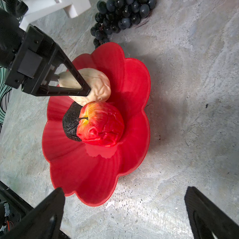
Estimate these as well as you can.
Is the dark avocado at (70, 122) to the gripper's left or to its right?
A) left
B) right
A
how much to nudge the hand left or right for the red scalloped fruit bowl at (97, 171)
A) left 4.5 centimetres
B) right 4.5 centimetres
A
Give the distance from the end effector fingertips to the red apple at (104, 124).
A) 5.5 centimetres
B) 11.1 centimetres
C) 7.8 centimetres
B
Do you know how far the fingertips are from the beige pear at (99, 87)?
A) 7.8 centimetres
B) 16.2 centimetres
B
